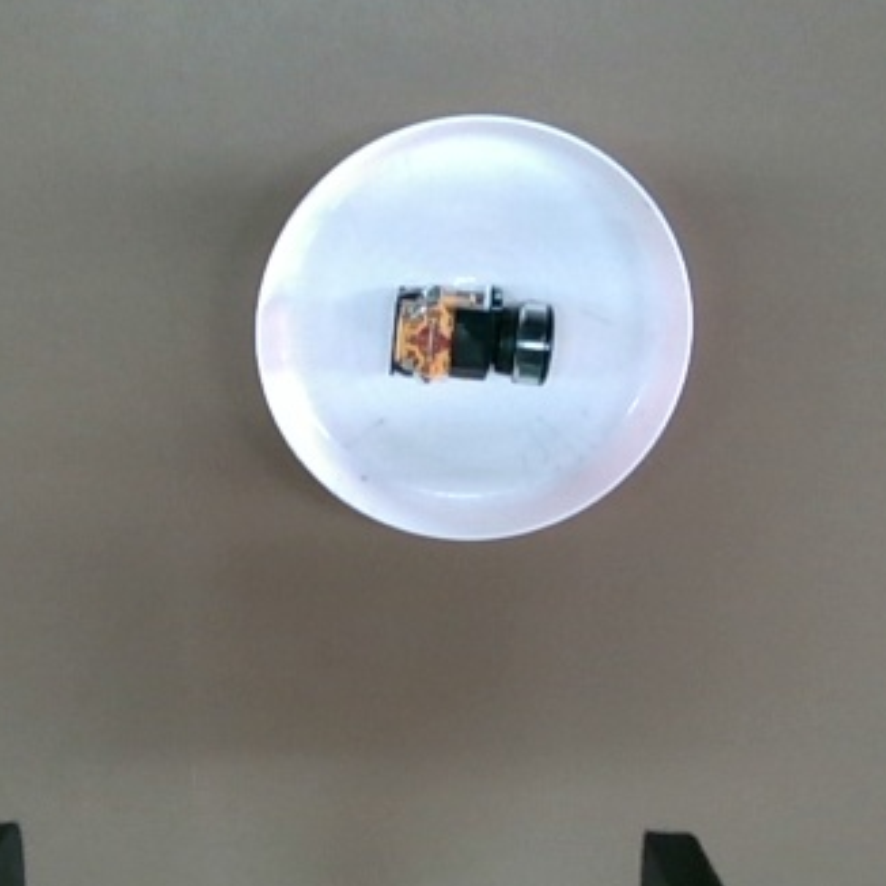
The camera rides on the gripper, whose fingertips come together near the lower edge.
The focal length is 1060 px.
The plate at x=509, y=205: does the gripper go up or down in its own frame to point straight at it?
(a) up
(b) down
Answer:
a
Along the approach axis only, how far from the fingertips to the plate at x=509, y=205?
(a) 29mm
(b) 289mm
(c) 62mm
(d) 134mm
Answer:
b
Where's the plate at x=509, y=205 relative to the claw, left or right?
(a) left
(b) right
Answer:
b
